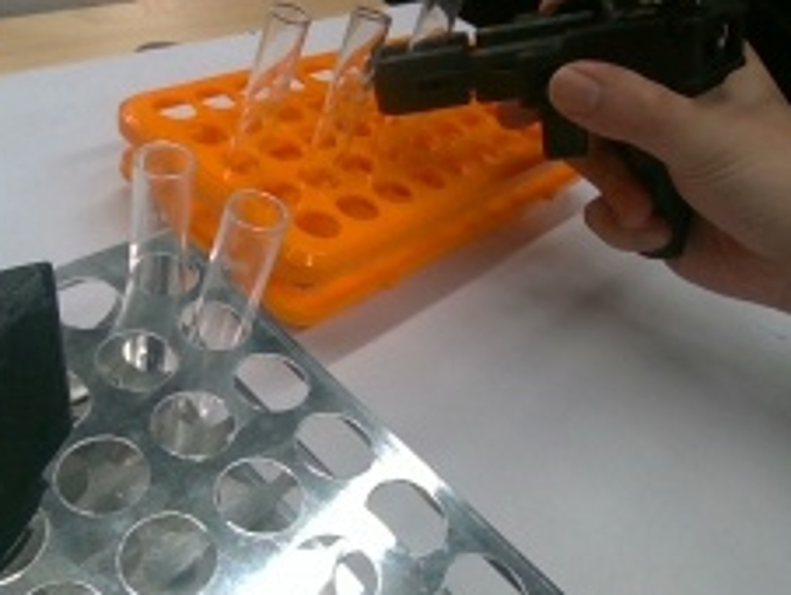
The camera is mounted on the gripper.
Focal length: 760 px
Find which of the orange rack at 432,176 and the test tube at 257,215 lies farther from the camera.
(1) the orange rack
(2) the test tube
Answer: (1)
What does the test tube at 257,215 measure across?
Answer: 1.4 centimeters
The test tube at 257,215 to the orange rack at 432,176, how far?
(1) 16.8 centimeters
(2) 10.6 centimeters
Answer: (1)
